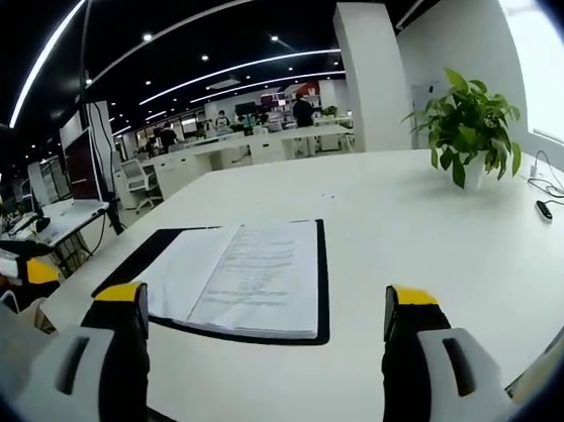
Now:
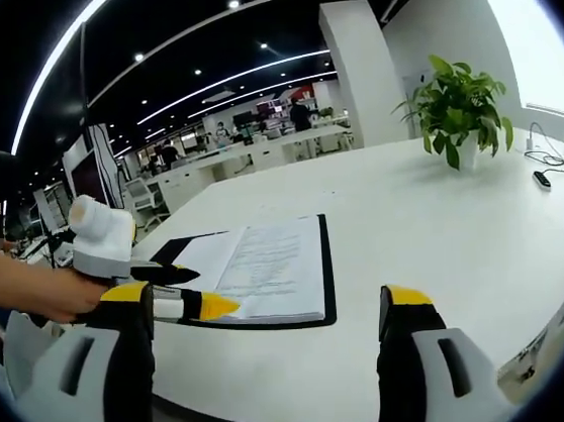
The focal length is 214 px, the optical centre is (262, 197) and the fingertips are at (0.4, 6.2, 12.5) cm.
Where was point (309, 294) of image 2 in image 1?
[301, 309]
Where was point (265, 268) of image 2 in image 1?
[257, 273]
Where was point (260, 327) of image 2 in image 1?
[248, 339]
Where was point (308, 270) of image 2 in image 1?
[302, 281]
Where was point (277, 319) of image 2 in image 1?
[267, 333]
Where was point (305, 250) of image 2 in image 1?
[300, 259]
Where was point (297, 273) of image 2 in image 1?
[290, 283]
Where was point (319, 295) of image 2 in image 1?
[313, 311]
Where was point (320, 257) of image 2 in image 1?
[316, 269]
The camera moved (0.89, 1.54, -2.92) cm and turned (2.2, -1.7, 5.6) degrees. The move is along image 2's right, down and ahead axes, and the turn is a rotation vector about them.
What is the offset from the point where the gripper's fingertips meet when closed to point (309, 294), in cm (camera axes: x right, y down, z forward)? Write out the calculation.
Match in image 1: (301, 309)
Lens distortion: too large to triangulate
Estimated depth ≈ 27.3 cm
Right of the camera ≈ 6.5 cm
Down from the camera ≈ 13.7 cm
From the fingertips = (right, down, depth) - fingertips = (6.5, 13.7, 27.3) - (0.4, 6.2, 12.5) = (6.1, 7.5, 14.8) cm
Would closing now pinch that exact spot? no
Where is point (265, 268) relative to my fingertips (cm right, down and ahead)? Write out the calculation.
Match in image 1: (257, 273)
Lens distortion: too large to triangulate
Estimated depth ≈ 36.4 cm
Right of the camera ≈ 0.5 cm
Down from the camera ≈ 12.5 cm
From the fingertips = (right, down, depth) - fingertips = (0.5, 12.5, 36.4) - (0.4, 6.2, 12.5) = (0.1, 6.3, 23.9) cm
Would closing now pinch that exact spot? no
